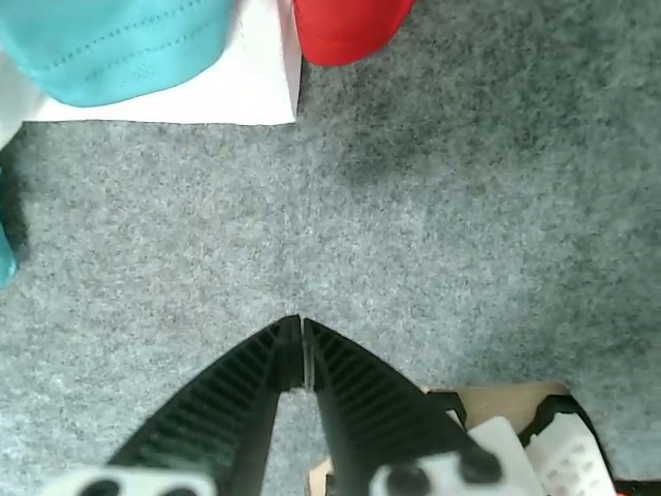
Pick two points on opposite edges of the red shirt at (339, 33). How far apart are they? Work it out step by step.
Physical size: about 3.2 cm
Endpoints: (297, 33), (396, 33)
Size in pixels = 396 - 297 = 99 px
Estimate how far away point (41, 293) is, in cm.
18.8
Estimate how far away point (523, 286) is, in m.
0.186
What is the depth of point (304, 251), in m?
0.181
